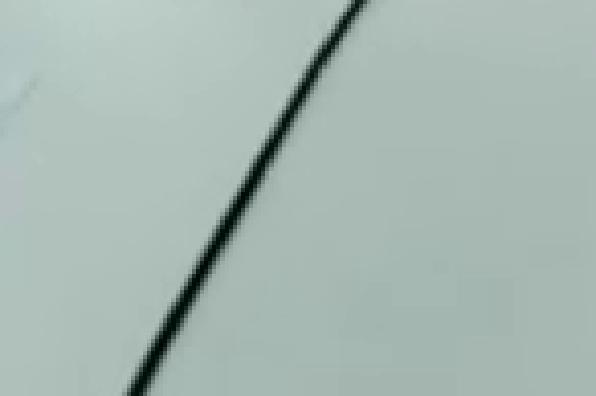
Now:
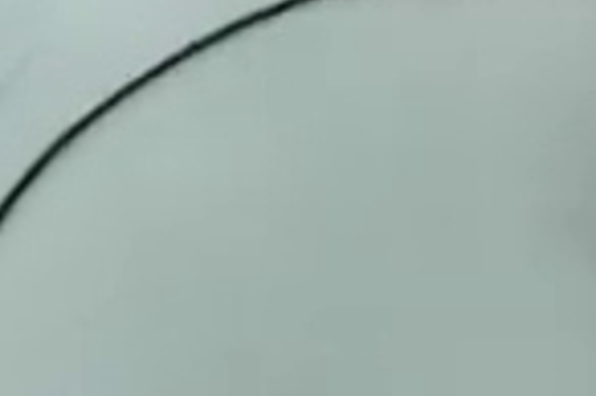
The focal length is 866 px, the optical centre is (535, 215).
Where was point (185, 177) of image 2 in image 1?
[202, 189]
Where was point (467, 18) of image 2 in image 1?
[480, 29]
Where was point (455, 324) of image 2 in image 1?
[471, 332]
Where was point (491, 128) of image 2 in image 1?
[505, 138]
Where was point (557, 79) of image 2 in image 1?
[569, 89]
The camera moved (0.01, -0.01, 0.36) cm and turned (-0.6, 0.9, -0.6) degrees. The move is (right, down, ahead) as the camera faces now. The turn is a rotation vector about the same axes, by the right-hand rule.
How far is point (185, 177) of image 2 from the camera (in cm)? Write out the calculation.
Match in image 1: (202, 189)
Lens distortion: too large to triangulate
Depth ≈ 39.2 cm
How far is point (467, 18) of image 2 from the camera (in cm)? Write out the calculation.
Match in image 1: (480, 29)
Lens distortion: small
Corrected for the turn = (480, 29) rotated by (0.6, -0.9, 0.6) degrees = (468, 19)
Shift in x = 468 - 467 = 1 px, too small to triangulate
Depth ≈ 40.0 cm
